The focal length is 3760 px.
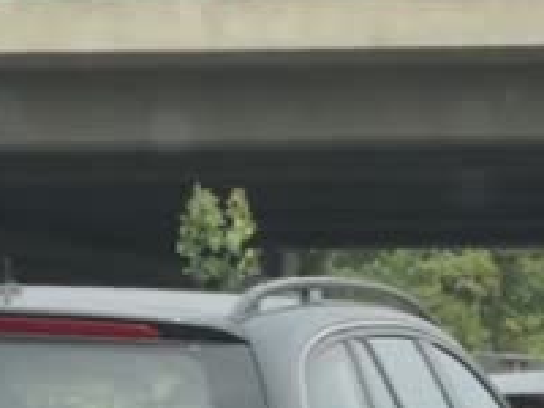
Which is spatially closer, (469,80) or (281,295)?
(281,295)

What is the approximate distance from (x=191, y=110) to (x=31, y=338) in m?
32.1

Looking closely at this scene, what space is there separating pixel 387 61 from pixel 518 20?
6.63 feet

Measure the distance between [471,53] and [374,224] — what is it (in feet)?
54.3

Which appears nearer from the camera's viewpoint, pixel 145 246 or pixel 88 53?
pixel 88 53

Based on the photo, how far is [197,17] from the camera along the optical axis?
37.3 metres

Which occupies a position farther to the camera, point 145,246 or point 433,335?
point 145,246

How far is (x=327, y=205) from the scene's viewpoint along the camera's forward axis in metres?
49.8

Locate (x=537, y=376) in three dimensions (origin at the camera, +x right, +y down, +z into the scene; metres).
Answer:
(0.86, 0.56, 12.15)

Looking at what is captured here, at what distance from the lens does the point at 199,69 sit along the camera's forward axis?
38985mm

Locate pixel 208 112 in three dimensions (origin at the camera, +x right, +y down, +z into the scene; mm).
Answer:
(-663, -946, 39189)

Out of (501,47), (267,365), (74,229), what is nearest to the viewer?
(267,365)

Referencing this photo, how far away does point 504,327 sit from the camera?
250ft

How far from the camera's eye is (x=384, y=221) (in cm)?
5321

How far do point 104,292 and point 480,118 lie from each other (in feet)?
102

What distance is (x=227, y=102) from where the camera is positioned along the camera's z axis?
3909 cm

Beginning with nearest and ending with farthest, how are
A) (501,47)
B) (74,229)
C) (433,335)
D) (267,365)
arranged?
1. (267,365)
2. (433,335)
3. (501,47)
4. (74,229)

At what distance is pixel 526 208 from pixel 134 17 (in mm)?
12586

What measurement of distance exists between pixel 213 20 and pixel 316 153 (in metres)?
3.89

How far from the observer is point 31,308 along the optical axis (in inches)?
281

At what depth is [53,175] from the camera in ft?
145

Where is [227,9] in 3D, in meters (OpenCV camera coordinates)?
(-0.44, -1.92, 37.24)

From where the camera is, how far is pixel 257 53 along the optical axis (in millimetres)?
37682
